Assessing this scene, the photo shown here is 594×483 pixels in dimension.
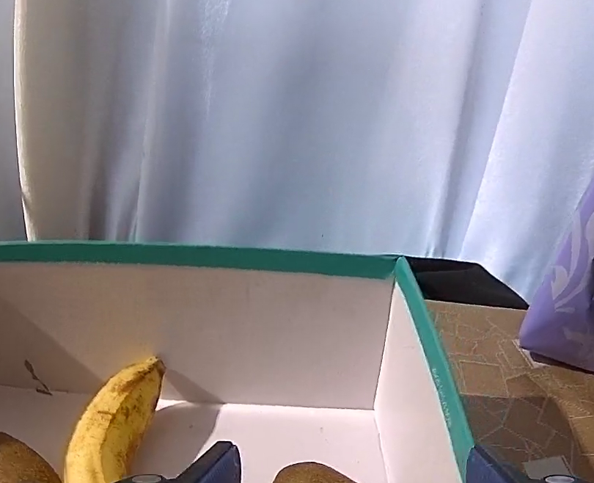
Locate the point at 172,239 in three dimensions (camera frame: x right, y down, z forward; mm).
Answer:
(-135, -4, 586)

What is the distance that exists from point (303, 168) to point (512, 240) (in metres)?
0.234

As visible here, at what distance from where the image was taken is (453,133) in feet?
1.710

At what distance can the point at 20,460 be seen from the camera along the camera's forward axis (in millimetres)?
234

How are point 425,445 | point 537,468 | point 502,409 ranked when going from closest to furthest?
point 425,445, point 537,468, point 502,409

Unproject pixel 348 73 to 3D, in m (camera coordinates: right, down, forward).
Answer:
(0.046, -0.162, 0.507)

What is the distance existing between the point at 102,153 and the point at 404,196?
0.320 metres

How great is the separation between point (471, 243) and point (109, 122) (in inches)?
15.91

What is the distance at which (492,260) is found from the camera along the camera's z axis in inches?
22.65

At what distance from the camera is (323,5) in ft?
1.567

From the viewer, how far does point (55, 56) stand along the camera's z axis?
46.5cm

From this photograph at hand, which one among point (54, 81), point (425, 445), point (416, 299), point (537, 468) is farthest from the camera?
point (54, 81)

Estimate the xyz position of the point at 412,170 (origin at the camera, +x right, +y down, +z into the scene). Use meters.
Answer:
(0.116, -0.074, 0.546)

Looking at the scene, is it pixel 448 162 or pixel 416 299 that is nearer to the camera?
pixel 416 299

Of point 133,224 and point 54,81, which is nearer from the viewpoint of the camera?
point 54,81

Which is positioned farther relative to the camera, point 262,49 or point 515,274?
point 515,274

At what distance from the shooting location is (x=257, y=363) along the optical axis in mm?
323

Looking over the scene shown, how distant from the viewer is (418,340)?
24.7 centimetres

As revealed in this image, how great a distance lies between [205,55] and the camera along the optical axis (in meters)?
0.497

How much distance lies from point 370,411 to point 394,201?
279mm

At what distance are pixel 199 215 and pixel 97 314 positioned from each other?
27.3 centimetres

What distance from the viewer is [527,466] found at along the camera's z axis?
11.48 inches

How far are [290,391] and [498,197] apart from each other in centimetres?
33.2
